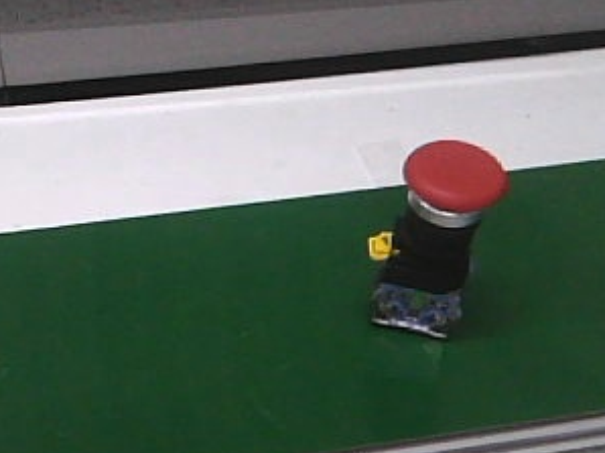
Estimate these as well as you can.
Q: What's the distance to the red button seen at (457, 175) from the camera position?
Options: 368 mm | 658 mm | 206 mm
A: 368 mm
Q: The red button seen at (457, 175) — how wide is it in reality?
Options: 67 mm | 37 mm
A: 37 mm
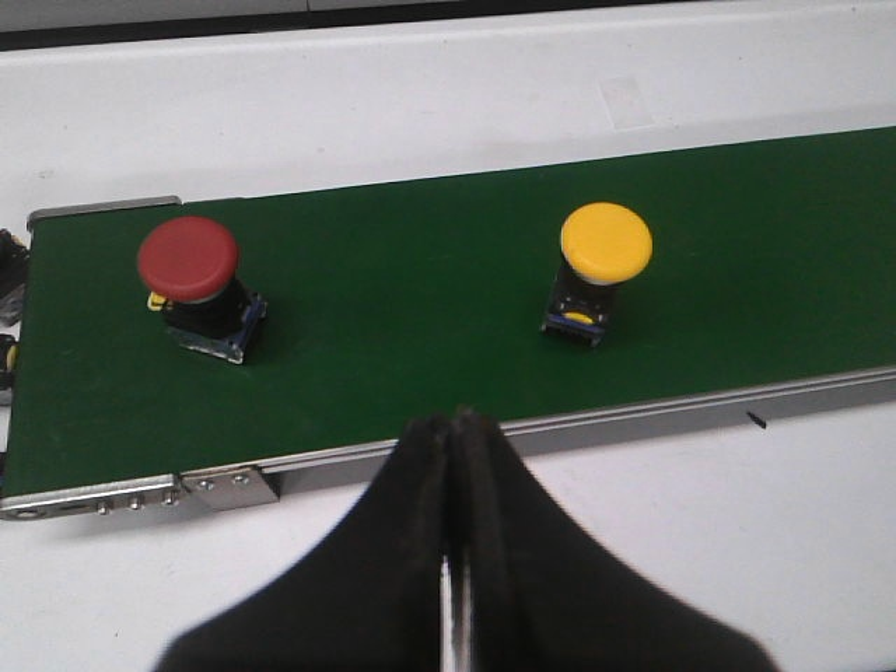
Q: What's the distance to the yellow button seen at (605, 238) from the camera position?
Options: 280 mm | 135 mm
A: 280 mm
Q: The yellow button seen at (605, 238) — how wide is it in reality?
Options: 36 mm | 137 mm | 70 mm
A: 36 mm
